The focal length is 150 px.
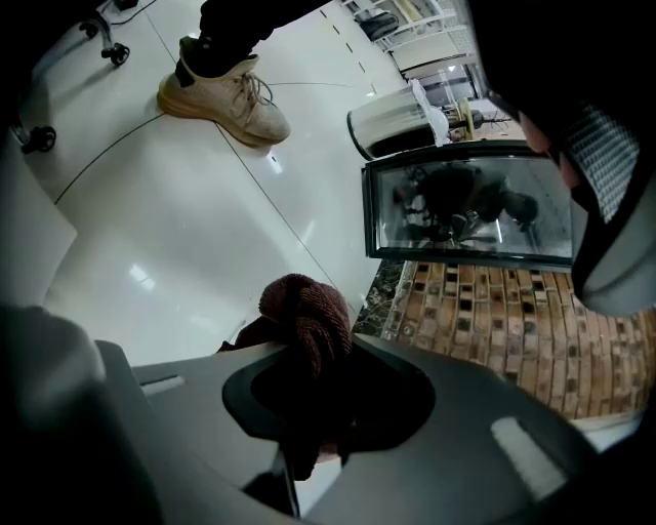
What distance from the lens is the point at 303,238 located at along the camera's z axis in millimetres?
371

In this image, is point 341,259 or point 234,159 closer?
point 234,159

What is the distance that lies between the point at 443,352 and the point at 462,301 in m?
0.19

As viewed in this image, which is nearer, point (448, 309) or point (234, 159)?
point (234, 159)

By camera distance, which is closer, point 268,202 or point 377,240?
point 268,202

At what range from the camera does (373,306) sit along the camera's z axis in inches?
23.20

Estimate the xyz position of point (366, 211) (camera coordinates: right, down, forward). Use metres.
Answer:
(0.138, -0.179, 0.575)

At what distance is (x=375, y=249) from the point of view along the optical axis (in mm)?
577

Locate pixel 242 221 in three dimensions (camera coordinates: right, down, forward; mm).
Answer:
(-162, -67, 259)

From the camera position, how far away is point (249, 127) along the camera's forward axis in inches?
8.23

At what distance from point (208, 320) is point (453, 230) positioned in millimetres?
664

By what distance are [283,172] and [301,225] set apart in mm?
129

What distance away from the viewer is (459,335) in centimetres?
37.7

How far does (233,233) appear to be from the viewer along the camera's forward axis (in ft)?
0.81

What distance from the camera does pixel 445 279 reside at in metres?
0.53

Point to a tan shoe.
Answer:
[221, 96]

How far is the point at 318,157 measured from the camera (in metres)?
0.40

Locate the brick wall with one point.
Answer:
[482, 318]

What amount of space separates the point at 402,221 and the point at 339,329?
527 mm
